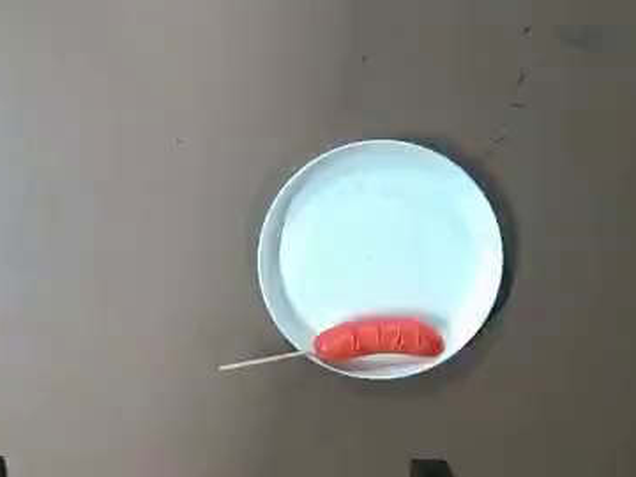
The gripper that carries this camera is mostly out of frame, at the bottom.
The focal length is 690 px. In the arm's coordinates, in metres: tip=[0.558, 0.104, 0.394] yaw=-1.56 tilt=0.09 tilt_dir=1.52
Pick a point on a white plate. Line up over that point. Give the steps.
White plate: at (380, 230)
Going straight down, the gripper lands at: (284, 240)
Error right in the image ≈ 0.074 m
Error up in the image ≈ 0.008 m
Image right, in the arm's axes = (cos(yaw), sin(yaw)) = (cos(-1.56), sin(-1.56)) = (0.011, -1.000)
Image up, in the arm's axes = (-sin(yaw), cos(yaw)) = (1.000, 0.011)
Move = error right × image right + error up × image up = 0.074 × (0.011, -1.000) + 0.008 × (1.000, 0.011) = (0.009, -0.074) m
Goal = tip + move = (0.558, 0.104) + (0.009, -0.074) = (0.567, 0.030) m
Length of the move = √(0.009² + (-0.074)²) = 0.075 m
Lined up before moving (within 0.02 m)? 0.075 ≥ 0.02, so no
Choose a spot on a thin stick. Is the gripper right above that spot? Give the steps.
Thin stick: at (297, 354)
Going straight down, the gripper lands at: (284, 240)
Error right in the image ≈ 0.010 m
Error up in the image ≈ -0.091 m
Image right, in the arm's axes = (cos(yaw), sin(yaw)) = (cos(-1.56), sin(-1.56)) = (0.011, -1.000)
Image up, in the arm's axes = (-sin(yaw), cos(yaw)) = (1.000, 0.011)
Move = error right × image right + error up × image up = 0.010 × (0.011, -1.000) + (-0.091) × (1.000, 0.011) = (-0.091, -0.011) m
Goal = tip + move = (0.558, 0.104) + (-0.091, -0.011) = (0.467, 0.093) m
Length of the move = √((-0.091)² + (-0.011)²) = 0.092 m
Lined up (within 0.02 m)? 0.092 ≥ 0.02, so no
